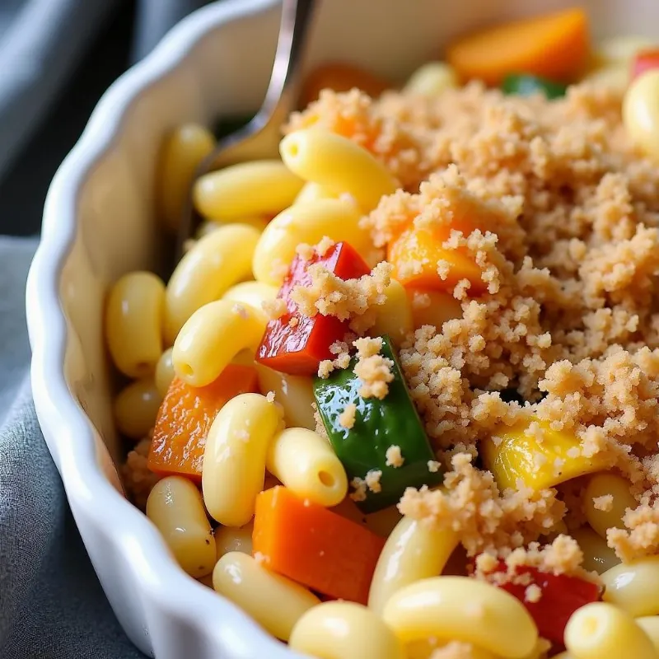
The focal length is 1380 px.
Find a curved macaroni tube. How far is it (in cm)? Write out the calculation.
Position in the image: (237, 456)
Edge pixels: (222, 524), (254, 394)
Size in the image = √((254 - 222)² + (524 - 394)²) = 134 px
Physical size ≈ 2.1 cm
Depth = focal length × physical size / size in the image = 1380 × 2.1 / 134 = 21.6 cm
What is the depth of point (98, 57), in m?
0.344
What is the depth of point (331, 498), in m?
0.216
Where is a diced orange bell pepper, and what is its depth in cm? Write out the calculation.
Position in the image: (315, 545)
Edge pixels: (255, 512), (371, 578)
Size in the image = √((371 - 255)² + (578 - 512)²) = 133 px
Physical size ≈ 2.1 cm
Depth = focal length × physical size / size in the image = 1380 × 2.1 / 133 = 21.8 cm
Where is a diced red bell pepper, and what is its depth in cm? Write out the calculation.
Position in the image: (301, 329)
Edge pixels: (281, 371), (345, 242)
Size in the image = √((345 - 281)² + (371 - 242)²) = 144 px
Physical size ≈ 2.4 cm
Depth = focal length × physical size / size in the image = 1380 × 2.4 / 144 = 23.0 cm
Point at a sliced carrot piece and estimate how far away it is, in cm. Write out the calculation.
Position in the image: (525, 49)
Edge pixels: (446, 60), (588, 39)
Size in the image = √((588 - 446)² + (60 - 39)²) = 144 px
Physical size ≈ 3.3 cm
Depth = focal length × physical size / size in the image = 1380 × 3.3 / 144 = 31.6 cm
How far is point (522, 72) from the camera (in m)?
0.314
